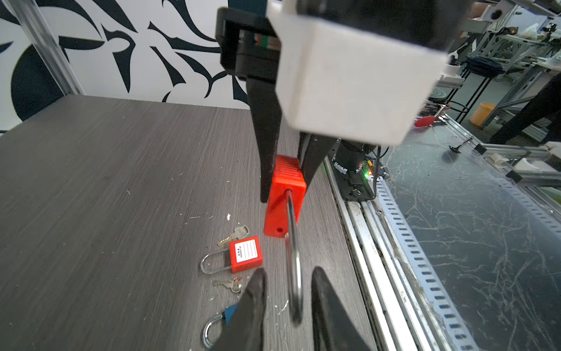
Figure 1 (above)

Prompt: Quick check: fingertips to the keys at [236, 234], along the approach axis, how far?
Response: ~18.7 cm

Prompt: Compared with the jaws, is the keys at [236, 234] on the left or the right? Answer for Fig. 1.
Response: Left

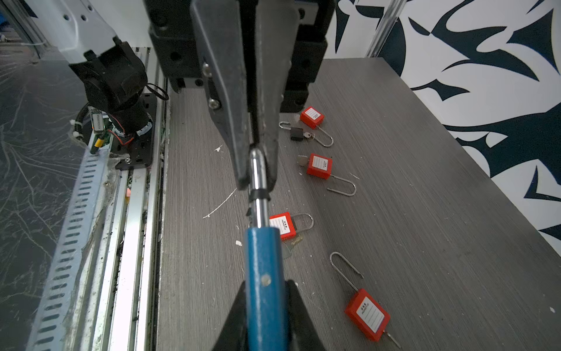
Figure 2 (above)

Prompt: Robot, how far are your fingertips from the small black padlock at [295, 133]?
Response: ~38.9 cm

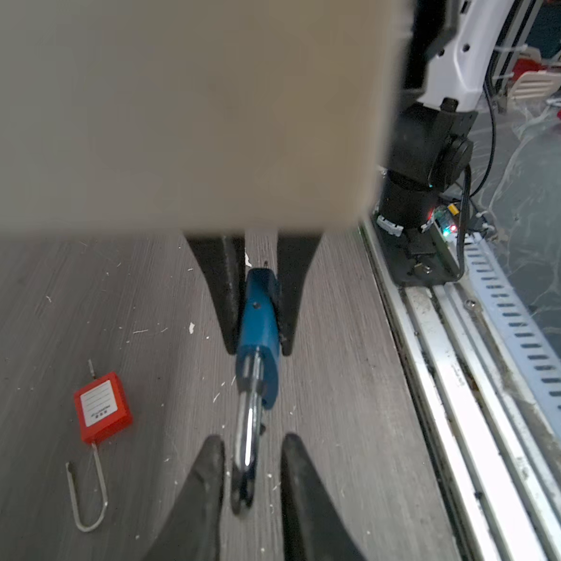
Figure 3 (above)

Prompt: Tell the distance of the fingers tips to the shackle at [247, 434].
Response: ~1.7 cm

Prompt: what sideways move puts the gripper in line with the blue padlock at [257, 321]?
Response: Right by 0.3 cm

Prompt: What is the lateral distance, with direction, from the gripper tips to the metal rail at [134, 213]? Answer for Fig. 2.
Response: Left by 21.9 cm

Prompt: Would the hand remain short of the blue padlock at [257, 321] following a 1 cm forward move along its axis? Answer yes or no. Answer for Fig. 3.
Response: Yes

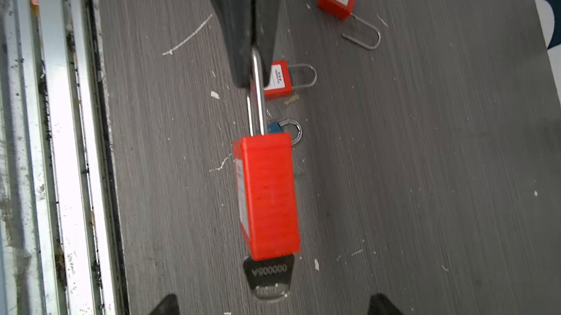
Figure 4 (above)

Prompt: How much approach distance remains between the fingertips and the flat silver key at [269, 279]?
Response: ~1.5 cm

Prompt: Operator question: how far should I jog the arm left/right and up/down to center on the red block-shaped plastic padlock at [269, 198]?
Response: Left by 0.2 cm and up by 2.7 cm

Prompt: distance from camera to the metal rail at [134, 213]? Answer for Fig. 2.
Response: ~32.6 cm

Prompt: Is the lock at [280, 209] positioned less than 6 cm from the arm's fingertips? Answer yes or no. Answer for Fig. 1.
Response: Yes

